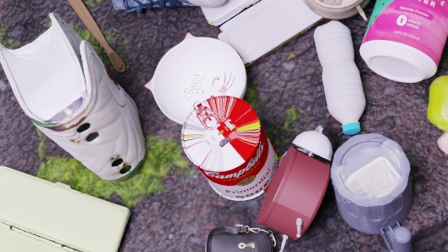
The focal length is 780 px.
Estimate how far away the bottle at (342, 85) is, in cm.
91.2
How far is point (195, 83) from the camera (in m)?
0.922
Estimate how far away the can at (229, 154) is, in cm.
87.1
